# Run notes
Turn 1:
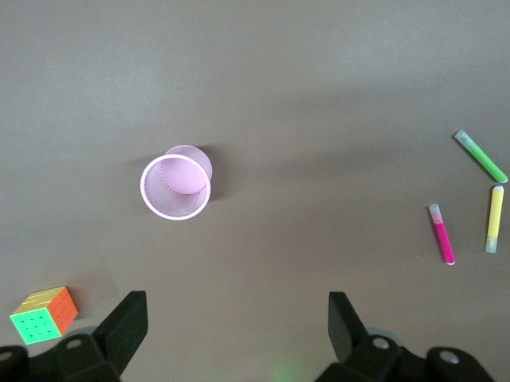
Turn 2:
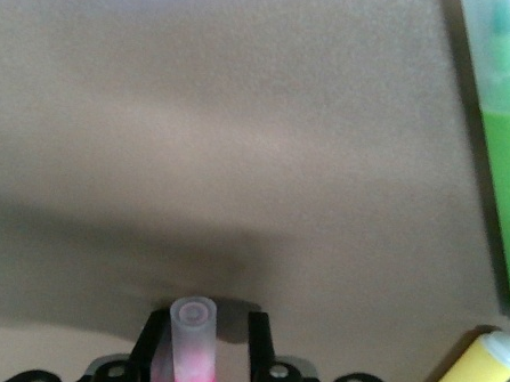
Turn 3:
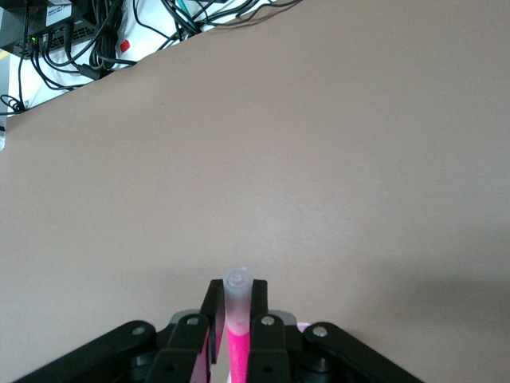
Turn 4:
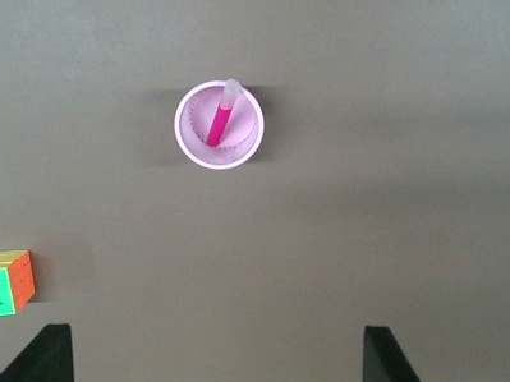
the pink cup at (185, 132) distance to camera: 52.6 cm.
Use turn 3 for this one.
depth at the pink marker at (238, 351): 16.7 cm.
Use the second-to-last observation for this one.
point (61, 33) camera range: 57.7 cm.
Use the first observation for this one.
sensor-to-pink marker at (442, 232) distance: 55.7 cm.
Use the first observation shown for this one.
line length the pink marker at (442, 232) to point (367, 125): 25.0 cm.
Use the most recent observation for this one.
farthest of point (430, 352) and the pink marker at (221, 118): Point (430, 352).
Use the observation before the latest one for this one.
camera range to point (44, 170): 59.0 cm.
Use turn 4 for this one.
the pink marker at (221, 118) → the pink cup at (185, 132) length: 4.3 cm.
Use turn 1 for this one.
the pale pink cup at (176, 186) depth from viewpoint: 49.4 cm.
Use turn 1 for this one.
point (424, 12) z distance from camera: 44.9 cm.
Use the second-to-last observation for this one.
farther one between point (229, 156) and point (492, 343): Point (229, 156).
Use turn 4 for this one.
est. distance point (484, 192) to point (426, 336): 20.8 cm.
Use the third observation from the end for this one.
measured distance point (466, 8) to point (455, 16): 0.5 cm.
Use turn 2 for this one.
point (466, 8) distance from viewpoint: 10.2 cm.
